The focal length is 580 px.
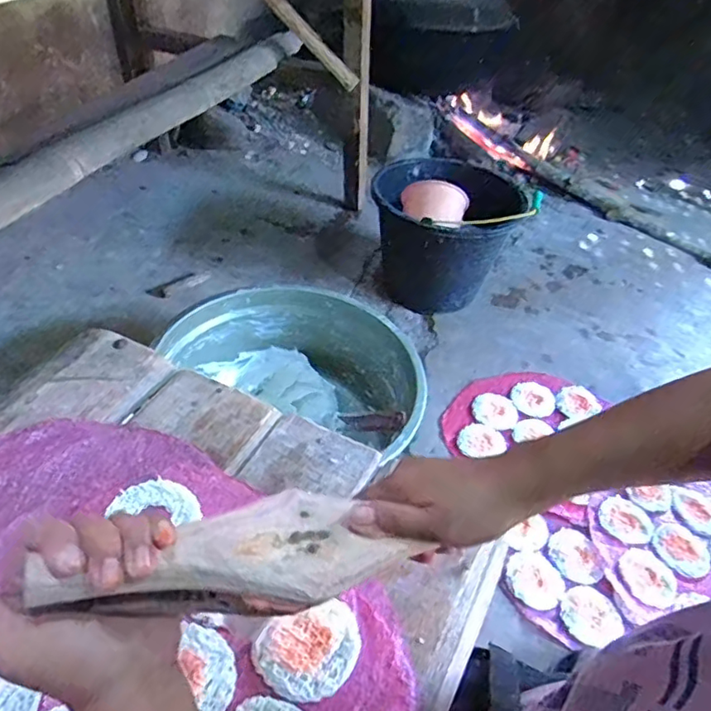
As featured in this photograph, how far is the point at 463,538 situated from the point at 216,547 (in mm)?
156

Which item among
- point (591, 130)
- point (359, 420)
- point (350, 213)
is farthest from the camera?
point (591, 130)

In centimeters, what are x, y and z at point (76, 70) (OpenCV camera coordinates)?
(-71.0, -72.5, 144.4)

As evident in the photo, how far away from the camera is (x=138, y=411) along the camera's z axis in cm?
62.2

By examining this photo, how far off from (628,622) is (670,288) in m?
0.91

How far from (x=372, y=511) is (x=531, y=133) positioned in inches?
72.70

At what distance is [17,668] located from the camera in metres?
0.28

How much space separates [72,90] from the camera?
145.2 centimetres

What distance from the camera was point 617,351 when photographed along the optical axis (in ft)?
4.19

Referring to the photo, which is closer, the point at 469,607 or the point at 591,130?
the point at 469,607

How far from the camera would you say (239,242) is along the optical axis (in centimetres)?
143.5

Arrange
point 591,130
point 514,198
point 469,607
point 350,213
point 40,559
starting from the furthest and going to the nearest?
point 591,130 > point 350,213 > point 514,198 > point 469,607 > point 40,559

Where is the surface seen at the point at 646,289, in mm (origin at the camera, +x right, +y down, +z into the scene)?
(708, -163, 1429)

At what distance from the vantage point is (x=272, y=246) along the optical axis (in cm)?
142.6

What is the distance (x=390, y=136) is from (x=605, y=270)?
76.0cm

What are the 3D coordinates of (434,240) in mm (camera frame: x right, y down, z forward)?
(159, -234, 1175)

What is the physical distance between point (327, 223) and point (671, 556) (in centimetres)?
104.9

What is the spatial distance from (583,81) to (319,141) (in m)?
1.00

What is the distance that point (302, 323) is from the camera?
105.8cm

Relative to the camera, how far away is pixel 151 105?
1.05 m

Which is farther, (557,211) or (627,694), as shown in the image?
(557,211)

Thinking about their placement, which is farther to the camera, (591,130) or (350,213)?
(591,130)

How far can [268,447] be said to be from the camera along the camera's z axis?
61.7cm
